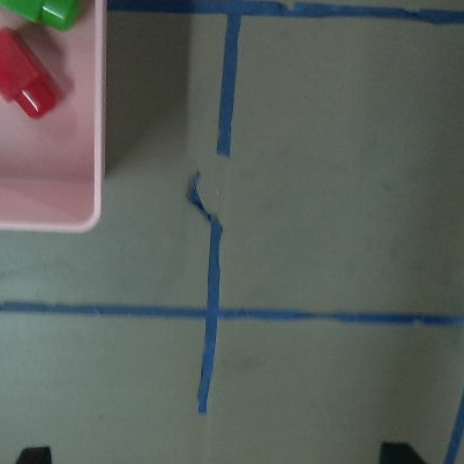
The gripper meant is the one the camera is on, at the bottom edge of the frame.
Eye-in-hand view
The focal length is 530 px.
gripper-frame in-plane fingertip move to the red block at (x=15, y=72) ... 12.0cm left / 16.9cm up
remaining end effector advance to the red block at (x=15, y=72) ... 21.7cm
